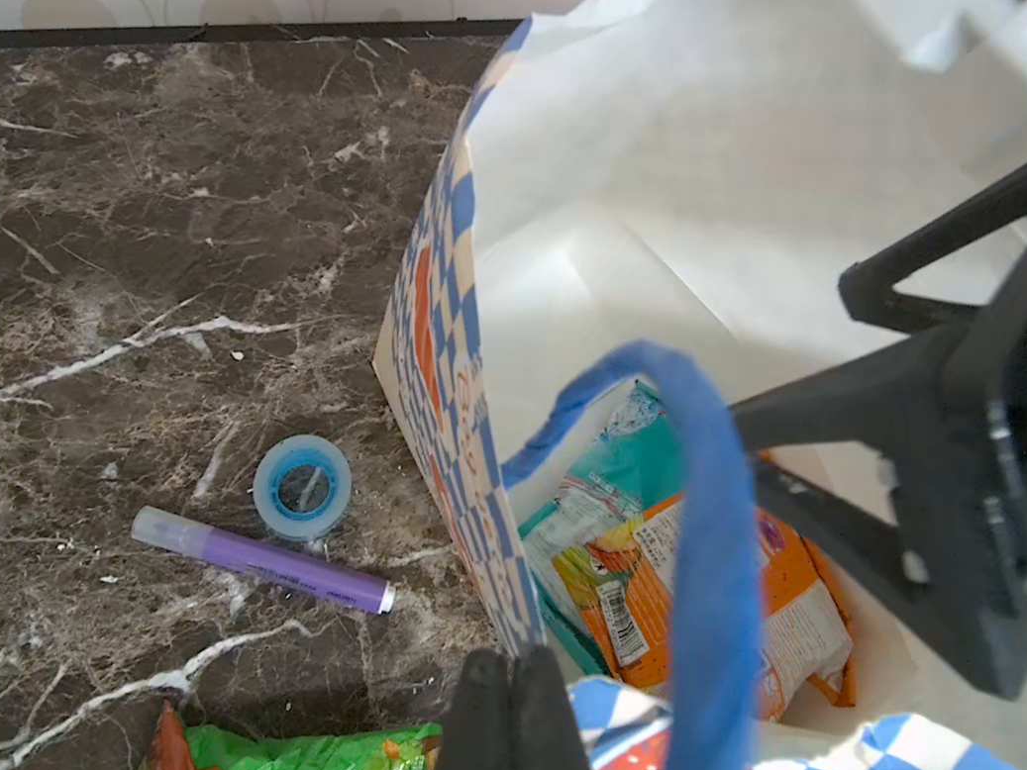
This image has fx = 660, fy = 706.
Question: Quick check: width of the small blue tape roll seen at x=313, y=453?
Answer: 4.9 centimeters

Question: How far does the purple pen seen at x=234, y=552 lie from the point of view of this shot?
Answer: 33.1 centimeters

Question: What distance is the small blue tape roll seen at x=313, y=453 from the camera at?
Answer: 35.4 centimeters

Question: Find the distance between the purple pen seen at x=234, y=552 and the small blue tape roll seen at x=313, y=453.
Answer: 5.8 centimeters

